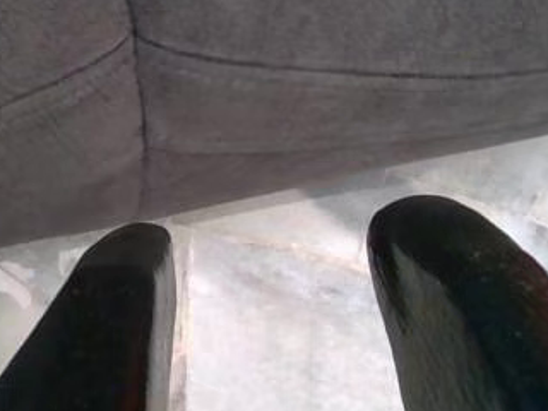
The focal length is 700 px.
What's the as-the-crow-flies distance from the floor near (285, 379) to pixel (154, 59)? A rough figure will do. Don't use digits.

Forty-nine centimetres

Quick one: depth of the floor near (285, 379)? A rough figure will do. Don't use digits.

Sixty-eight centimetres

Of pixel (405, 266) and pixel (403, 149), which has the smaller depth?

Pixel (405, 266)

How far is pixel (93, 142) away from pixel (403, 149)? A rough figure will do. Don't use digits.

Sixteen centimetres

If I'm looking through this camera, how far away is pixel (329, 134)? A rough figure will do. Don't use digits.

Thirty-two centimetres

Tell me how far into the scene pixel (240, 40) sits, measured from the camera. A rough figure will do. Don't use digits.

Twenty-five centimetres

Checking: how far is pixel (93, 142) from my camera right now? A rough figure will do. Don't use digits.

Twenty-seven centimetres

